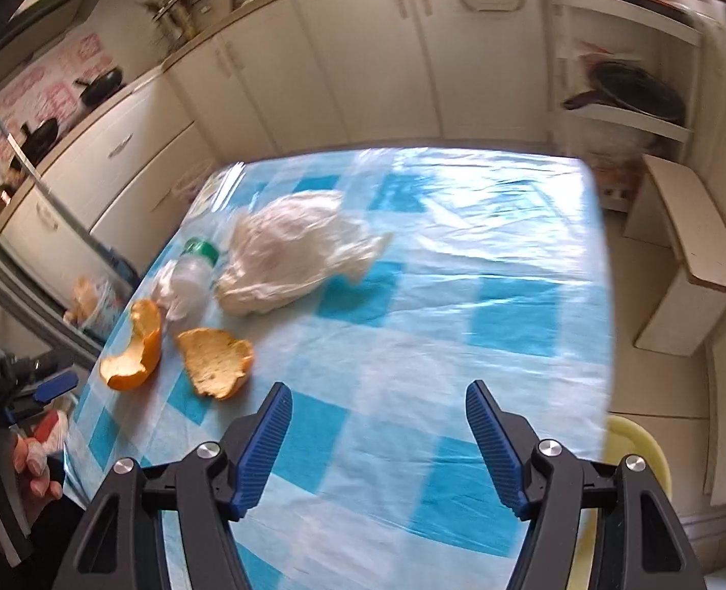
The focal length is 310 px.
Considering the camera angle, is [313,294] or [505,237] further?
[313,294]

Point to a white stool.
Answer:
[685,243]

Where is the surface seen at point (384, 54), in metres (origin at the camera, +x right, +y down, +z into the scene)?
(0.055, -0.751, 0.764)

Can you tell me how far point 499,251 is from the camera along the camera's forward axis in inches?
8.21

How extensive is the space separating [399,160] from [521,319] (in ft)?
0.717

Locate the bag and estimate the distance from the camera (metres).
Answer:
(287, 253), 0.236 metres

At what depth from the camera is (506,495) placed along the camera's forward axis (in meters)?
0.066

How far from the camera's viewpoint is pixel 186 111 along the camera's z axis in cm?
113.1

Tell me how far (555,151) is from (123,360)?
100.0 cm

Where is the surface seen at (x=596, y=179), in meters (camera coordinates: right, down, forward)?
(0.595, -0.310, 0.602)

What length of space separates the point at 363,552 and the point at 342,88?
3.848 feet

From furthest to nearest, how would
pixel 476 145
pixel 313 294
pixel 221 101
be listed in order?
pixel 221 101
pixel 476 145
pixel 313 294

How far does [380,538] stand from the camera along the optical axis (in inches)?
4.94

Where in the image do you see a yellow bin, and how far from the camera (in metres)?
(628, 436), 0.231 metres

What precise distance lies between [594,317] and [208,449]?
0.678 feet

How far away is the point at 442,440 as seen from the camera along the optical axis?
14.9 centimetres

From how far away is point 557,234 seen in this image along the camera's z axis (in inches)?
7.85

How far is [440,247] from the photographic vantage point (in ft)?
0.747

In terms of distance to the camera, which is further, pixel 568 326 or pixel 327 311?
pixel 327 311

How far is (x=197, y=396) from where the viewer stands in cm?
21.7

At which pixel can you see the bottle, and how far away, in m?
(192, 269), 0.253 m
